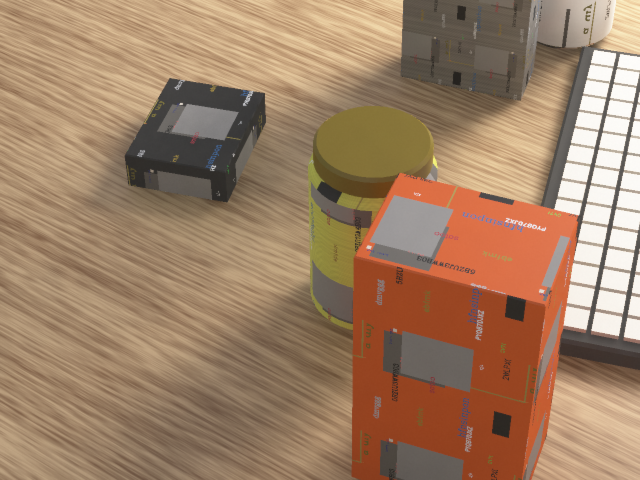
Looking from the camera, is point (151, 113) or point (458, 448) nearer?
point (458, 448)

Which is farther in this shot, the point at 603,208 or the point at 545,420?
the point at 603,208

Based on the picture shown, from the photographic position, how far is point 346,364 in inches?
33.28

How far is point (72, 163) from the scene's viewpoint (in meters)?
0.984

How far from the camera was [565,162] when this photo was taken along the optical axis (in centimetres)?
95.8

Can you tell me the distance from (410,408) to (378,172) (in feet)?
0.444

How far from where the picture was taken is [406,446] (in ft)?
2.456

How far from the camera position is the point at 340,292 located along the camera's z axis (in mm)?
840

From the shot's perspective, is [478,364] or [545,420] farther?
[545,420]

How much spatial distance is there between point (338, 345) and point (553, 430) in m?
0.138

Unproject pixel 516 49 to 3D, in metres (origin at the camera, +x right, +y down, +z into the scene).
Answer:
(0.137, -0.133, 1.002)

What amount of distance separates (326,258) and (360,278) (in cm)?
15.3

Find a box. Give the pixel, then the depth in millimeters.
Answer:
(456, 333), 679 millimeters

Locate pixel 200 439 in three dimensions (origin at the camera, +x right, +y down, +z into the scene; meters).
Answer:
(-0.067, 0.112, 0.805)

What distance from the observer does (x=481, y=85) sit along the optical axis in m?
1.033

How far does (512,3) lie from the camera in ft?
3.210

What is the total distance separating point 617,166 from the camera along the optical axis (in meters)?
0.949

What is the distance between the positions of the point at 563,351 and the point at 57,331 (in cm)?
30.3
